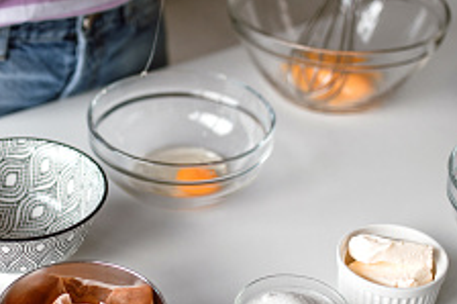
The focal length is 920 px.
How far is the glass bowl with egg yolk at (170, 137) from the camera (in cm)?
123.5
